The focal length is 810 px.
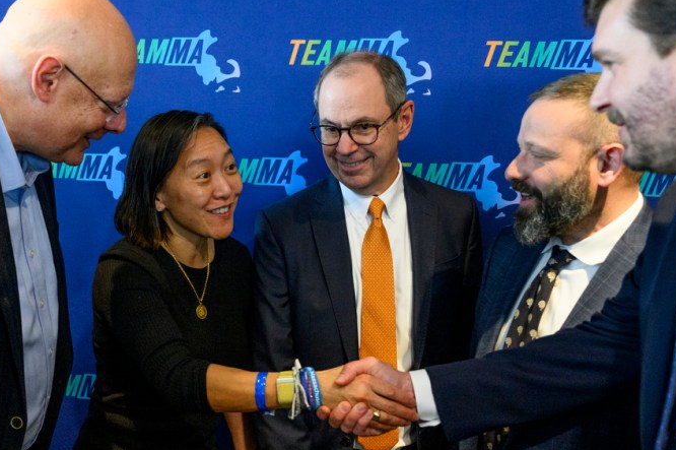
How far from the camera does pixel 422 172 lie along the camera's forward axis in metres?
3.13

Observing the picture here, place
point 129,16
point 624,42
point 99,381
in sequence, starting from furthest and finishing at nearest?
point 129,16 > point 99,381 > point 624,42

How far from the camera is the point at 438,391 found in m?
2.11

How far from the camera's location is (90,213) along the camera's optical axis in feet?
10.5

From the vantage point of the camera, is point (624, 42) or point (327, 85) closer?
point (624, 42)

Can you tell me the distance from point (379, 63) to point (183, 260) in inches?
35.6

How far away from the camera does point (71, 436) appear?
10.6 ft

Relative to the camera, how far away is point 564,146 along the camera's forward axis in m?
2.29

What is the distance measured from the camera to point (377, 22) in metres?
3.07

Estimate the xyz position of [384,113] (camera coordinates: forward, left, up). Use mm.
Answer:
(2670, -146, 358)

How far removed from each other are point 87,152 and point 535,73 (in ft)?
5.66

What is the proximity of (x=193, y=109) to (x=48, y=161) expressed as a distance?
1.26m

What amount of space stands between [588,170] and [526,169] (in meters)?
0.18

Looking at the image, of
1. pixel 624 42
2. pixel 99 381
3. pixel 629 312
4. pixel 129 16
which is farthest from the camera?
pixel 129 16

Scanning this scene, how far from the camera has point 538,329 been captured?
2.18 m

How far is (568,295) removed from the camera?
2184 millimetres

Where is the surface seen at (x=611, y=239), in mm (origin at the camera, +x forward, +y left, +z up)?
(2195, -713, -40)

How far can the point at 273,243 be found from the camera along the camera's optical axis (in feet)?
8.68

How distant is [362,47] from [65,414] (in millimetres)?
1886

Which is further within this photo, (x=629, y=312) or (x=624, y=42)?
(x=629, y=312)

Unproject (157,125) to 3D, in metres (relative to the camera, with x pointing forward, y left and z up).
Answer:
(2.62, 0.58, 0.32)

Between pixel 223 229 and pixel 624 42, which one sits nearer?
pixel 624 42

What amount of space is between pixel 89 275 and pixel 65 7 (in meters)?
1.59
